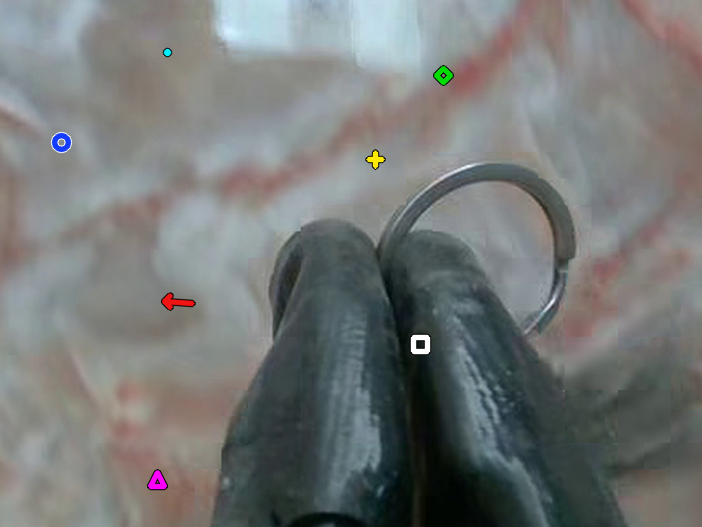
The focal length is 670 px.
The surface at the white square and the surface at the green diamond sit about 29.6 centimeters from each other.
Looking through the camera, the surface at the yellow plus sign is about 35.0 centimeters away.
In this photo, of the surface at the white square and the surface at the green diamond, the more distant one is the surface at the green diamond.
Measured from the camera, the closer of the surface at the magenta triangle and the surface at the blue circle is the surface at the blue circle.
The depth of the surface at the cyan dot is 31.0 centimeters.
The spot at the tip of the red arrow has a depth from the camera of 35.1 centimeters.
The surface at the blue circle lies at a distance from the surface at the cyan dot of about 6.6 centimeters.
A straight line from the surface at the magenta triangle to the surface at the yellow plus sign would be 22.8 centimeters long.
